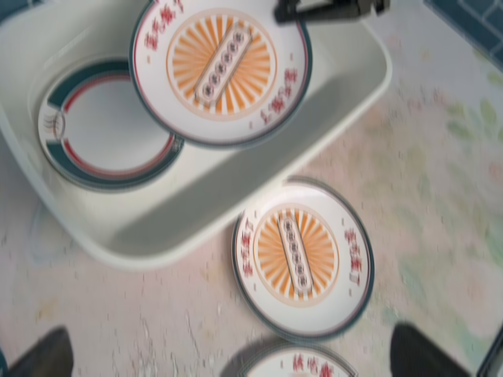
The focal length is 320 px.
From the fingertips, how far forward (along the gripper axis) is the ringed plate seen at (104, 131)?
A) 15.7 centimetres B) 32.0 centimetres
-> B
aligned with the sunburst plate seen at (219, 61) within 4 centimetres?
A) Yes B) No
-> A
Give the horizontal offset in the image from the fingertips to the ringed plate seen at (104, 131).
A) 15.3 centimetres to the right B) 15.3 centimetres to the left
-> B
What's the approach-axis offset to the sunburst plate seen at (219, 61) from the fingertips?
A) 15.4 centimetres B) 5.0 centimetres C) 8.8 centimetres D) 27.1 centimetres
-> D
